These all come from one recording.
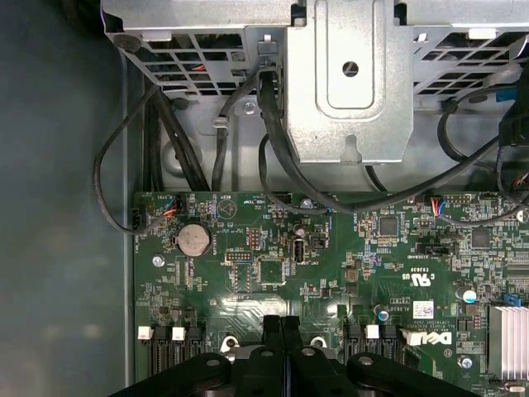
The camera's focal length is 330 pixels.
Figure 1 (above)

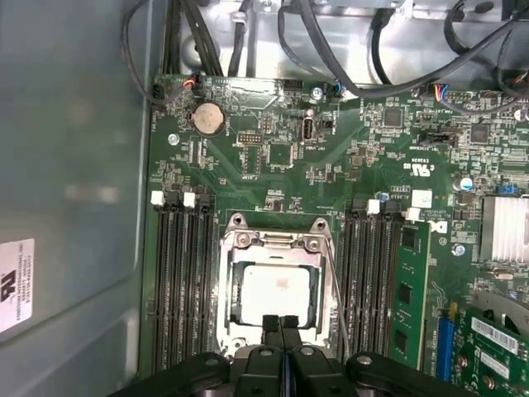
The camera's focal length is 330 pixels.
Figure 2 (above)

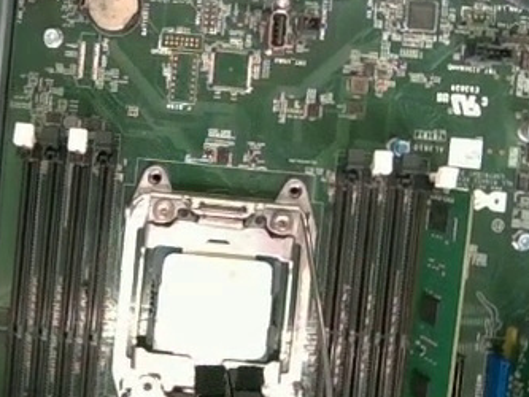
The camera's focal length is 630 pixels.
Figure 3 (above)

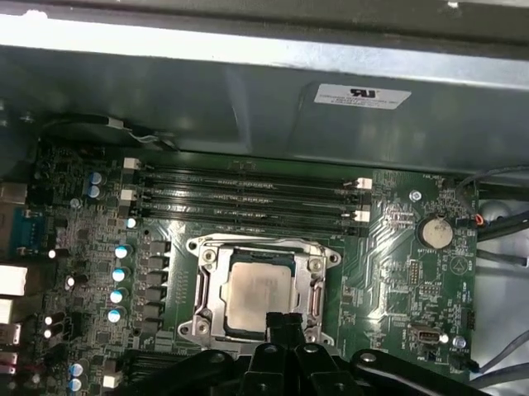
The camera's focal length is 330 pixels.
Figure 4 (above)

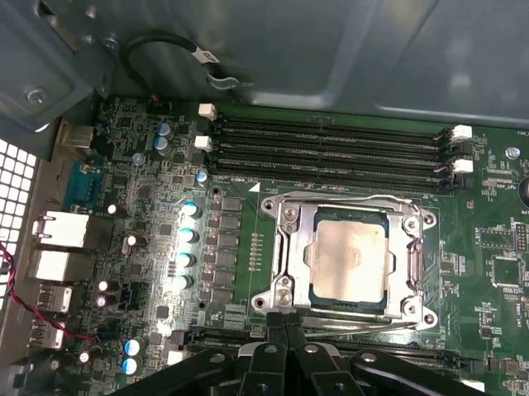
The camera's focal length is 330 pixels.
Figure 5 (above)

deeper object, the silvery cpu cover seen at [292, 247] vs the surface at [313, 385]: silvery cpu cover seen at [292, 247]
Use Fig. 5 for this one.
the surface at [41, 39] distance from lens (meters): 0.123
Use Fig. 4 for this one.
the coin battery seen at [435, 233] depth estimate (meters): 0.213
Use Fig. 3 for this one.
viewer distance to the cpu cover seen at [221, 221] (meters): 0.247
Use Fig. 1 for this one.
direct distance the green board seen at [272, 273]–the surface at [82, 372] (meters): 0.114
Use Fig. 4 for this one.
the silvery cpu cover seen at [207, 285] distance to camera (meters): 0.213
